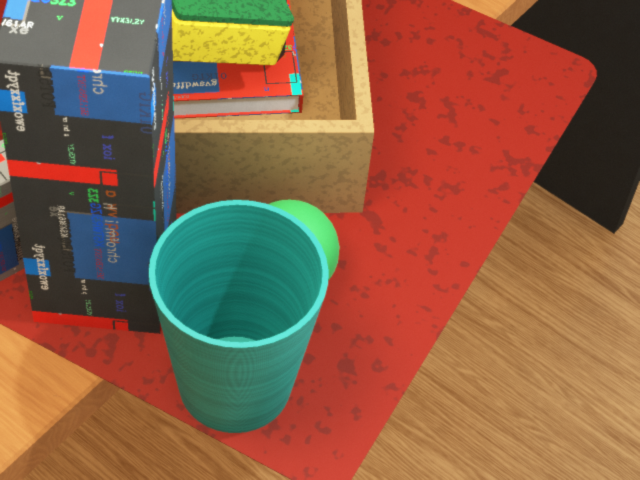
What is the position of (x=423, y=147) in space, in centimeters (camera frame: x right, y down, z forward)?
(6.5, -5.8, 93.1)

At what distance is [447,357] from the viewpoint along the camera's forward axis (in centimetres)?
161.0

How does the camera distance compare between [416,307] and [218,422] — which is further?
[416,307]

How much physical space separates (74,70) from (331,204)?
260 mm

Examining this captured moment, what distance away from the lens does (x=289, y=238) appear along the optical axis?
0.763 metres

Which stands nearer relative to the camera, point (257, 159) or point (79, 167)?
point (79, 167)

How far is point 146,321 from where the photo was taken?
0.827 meters

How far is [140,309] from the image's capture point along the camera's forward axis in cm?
81.8

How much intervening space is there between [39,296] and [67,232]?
2.59 inches

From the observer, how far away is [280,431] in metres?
0.806

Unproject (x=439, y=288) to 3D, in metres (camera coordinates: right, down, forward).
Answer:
(0.070, 0.028, 0.868)

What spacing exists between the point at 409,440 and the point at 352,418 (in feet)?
2.446

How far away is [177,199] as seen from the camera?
877 mm

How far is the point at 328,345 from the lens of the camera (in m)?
0.840

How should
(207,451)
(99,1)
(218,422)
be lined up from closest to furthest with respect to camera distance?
(99,1), (218,422), (207,451)

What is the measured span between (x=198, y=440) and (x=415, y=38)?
2.199ft

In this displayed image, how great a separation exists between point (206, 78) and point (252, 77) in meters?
0.029

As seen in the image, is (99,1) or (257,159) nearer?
(99,1)

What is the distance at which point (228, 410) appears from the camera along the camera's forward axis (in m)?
0.776

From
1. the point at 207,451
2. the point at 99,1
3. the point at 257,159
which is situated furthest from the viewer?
the point at 207,451

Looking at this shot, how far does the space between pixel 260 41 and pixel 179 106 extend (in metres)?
0.081

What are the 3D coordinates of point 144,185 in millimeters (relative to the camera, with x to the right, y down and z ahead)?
(-86, -27, 728)

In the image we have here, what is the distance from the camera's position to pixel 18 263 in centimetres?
85.0
